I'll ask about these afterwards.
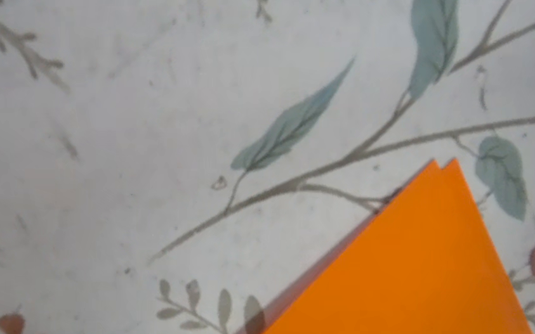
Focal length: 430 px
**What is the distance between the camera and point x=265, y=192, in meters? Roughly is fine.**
0.09 meters

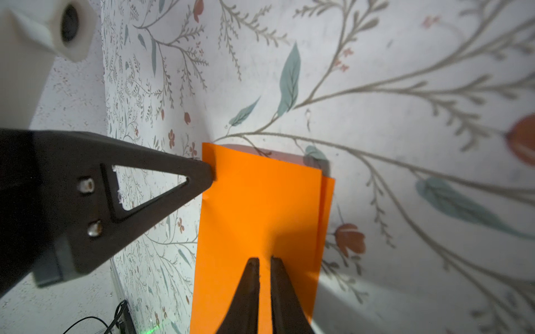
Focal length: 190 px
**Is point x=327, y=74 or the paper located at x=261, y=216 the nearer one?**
point x=327, y=74

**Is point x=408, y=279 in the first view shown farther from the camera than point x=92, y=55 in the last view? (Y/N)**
N

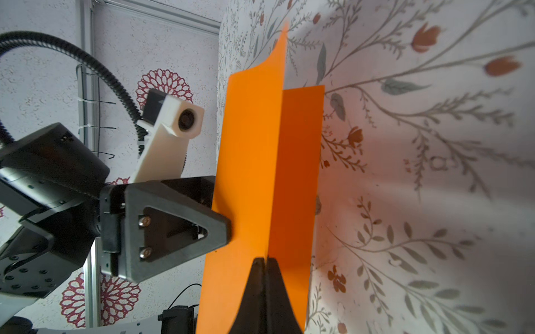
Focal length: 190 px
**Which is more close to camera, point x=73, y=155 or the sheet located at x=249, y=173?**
the sheet located at x=249, y=173

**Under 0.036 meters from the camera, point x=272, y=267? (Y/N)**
N

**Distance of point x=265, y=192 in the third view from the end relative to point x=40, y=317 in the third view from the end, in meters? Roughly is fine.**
0.05 meters

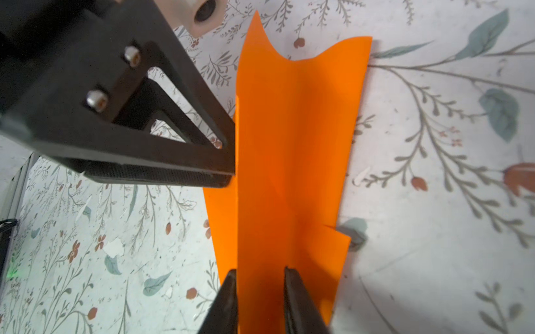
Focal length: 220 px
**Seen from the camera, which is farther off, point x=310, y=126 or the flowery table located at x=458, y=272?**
point x=310, y=126

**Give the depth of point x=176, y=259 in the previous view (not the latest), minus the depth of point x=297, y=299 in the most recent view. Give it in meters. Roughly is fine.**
0.05 meters

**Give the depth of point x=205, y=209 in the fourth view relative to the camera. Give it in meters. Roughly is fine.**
0.15 meters

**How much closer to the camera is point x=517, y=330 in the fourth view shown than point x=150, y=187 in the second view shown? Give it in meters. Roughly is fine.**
0.18 meters

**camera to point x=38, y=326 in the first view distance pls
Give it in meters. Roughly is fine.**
0.07 meters

